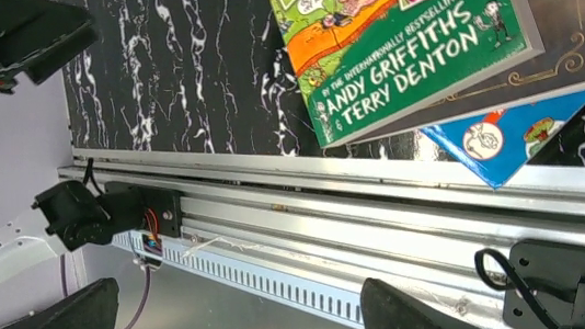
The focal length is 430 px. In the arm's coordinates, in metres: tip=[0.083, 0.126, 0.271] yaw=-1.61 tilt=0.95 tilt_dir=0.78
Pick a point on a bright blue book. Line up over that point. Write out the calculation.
Bright blue book: pixel (493, 143)
Where the gripper would land: (488, 184)
Gap right in the picture ≈ 0.019 m
Gap up in the picture ≈ 0.038 m
Picture right, in the arm's axes = (cos(yaw), sin(yaw)) = (cos(-1.61), sin(-1.61)) = (-0.039, -0.999)
Picture up, in the arm's axes = (-sin(yaw), cos(yaw)) = (0.999, -0.039)
Move = gap right · picture right + gap up · picture up = 0.019 · (-0.039, -0.999) + 0.038 · (0.999, -0.039) = (0.037, -0.020) m
New position = tip + move = (0.083, 0.126) + (0.037, -0.020) = (0.120, 0.106) m
Distance to move = √(0.037² + (-0.020)²) = 0.042 m
Lined up to begin with (within 0.02 m)? 0.042 ≥ 0.02, so no
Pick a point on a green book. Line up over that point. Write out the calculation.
Green book: pixel (386, 37)
Where the gripper would land: (488, 184)
Gap right in the picture ≈ -0.030 m
Gap up in the picture ≈ 0.097 m
Picture right, in the arm's axes = (cos(yaw), sin(yaw)) = (cos(-1.61), sin(-1.61)) = (-0.039, -0.999)
Picture up, in the arm's axes = (-sin(yaw), cos(yaw)) = (0.999, -0.039)
Move = gap right · picture right + gap up · picture up = -0.030 · (-0.039, -0.999) + 0.097 · (0.999, -0.039) = (0.098, 0.026) m
New position = tip + move = (0.083, 0.126) + (0.098, 0.026) = (0.181, 0.152) m
Distance to move = √(0.098² + 0.026²) = 0.101 m
Lined up to begin with (within 0.02 m)? 0.101 ≥ 0.02, so no
